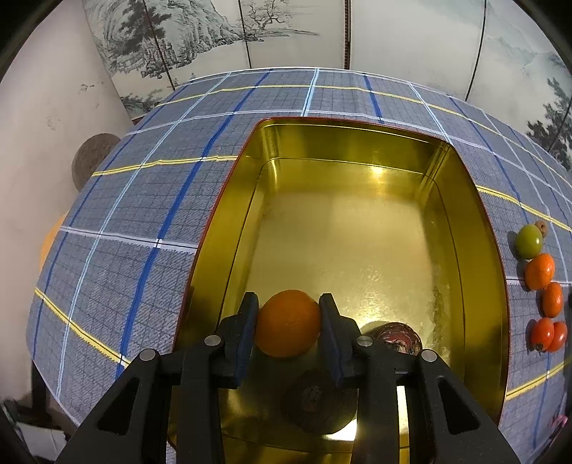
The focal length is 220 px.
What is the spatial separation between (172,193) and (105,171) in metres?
0.192

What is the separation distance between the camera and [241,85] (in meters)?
0.343

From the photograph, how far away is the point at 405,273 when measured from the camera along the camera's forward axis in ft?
0.463

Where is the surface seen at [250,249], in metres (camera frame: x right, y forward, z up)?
(-0.026, 0.160, -0.006)

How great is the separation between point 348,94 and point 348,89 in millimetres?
25

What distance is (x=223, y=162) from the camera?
0.216m

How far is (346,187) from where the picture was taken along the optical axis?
183 mm

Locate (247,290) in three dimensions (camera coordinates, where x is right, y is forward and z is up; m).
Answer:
(-0.026, 0.145, -0.033)

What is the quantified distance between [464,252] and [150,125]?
1.577 ft

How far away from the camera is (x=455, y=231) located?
0.473 ft

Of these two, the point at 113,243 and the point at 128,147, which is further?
the point at 128,147

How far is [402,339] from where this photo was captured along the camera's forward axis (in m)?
0.097

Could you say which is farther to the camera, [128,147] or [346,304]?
[128,147]

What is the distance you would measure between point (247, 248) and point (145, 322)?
0.102 m

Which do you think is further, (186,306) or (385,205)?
(385,205)

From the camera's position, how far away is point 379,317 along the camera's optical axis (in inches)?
5.06

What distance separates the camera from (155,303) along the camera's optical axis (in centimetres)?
14.5

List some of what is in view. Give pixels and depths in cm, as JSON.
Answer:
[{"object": "gold tin", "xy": [358, 139], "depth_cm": 17.1}]
